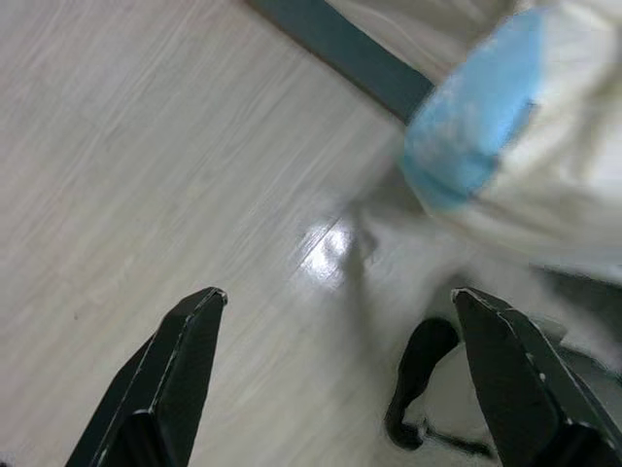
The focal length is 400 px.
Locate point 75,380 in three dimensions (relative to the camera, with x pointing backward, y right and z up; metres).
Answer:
(-0.643, -0.386, -0.238)

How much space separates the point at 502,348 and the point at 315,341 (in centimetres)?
54.4

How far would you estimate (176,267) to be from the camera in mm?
622

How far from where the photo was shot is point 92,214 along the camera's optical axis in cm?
63.2

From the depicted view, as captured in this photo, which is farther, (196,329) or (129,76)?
(129,76)

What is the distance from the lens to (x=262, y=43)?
0.60m

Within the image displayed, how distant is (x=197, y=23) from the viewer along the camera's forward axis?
2.002ft

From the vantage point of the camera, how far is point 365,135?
587 mm

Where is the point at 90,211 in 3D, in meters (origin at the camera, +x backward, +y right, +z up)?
(-0.632, -0.355, 0.037)

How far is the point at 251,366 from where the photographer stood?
618 mm

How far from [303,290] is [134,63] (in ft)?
1.47

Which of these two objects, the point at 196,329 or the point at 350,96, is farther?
the point at 350,96

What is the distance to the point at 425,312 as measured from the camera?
1.962 feet

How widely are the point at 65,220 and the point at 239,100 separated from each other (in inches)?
13.42

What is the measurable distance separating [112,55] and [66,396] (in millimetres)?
556

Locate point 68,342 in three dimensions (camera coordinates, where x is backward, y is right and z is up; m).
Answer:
(-0.643, -0.397, -0.176)

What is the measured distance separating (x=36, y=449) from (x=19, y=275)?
0.28m

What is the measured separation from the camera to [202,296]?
0.10 metres

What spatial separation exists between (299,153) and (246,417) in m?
0.42

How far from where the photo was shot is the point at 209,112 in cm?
61.3

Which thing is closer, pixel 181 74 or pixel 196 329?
pixel 196 329
